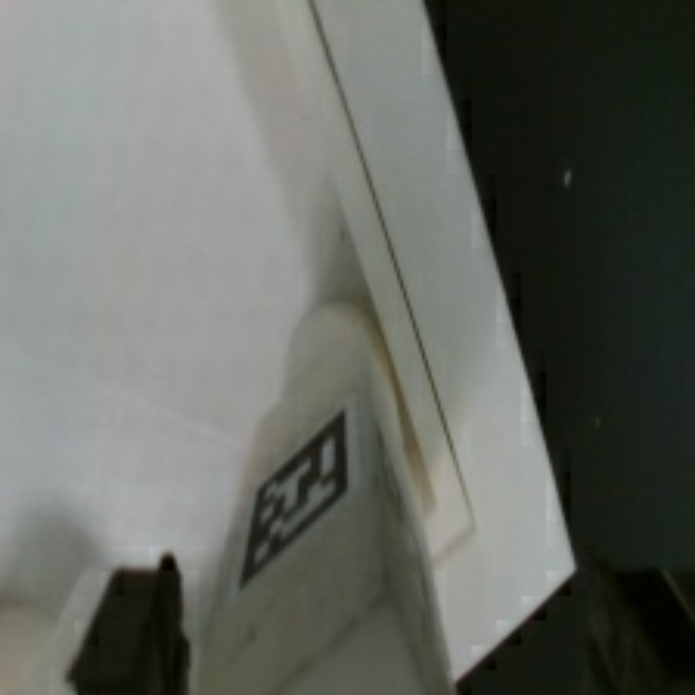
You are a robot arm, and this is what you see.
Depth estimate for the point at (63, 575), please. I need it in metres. Approx. 0.152 metres
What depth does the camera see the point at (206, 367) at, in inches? Approx. 5.6 inches
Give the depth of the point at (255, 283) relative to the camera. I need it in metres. Approx. 0.139 metres
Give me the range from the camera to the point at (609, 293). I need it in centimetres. Approx. 14.6 centimetres
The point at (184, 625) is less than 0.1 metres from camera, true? Nope
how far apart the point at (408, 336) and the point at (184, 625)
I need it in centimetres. Approx. 9.2 centimetres
